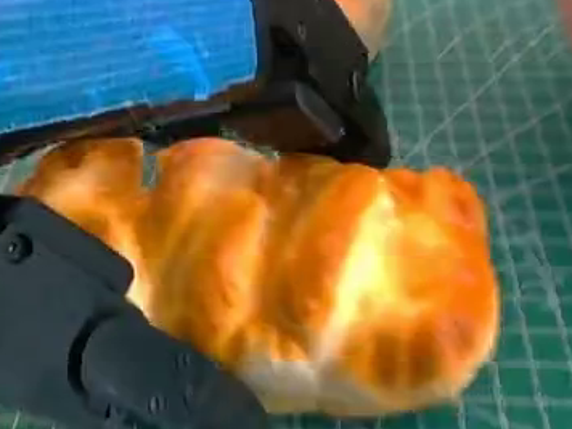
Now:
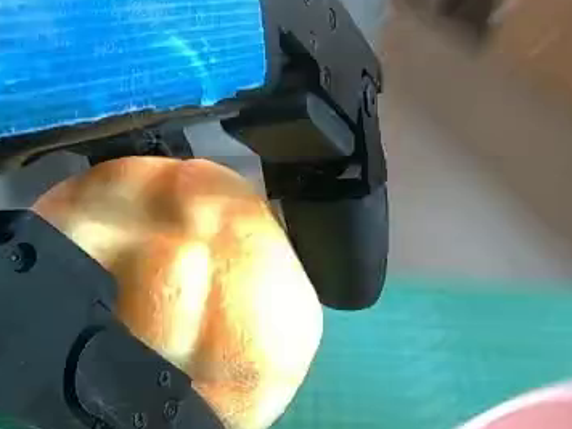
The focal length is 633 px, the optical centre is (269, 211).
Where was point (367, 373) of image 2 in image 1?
out of view
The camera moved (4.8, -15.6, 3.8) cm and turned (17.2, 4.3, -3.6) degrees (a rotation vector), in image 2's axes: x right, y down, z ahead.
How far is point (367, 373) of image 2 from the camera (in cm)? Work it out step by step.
In image 1: out of view, so can't triangulate
Depth ≈ 35.3 cm
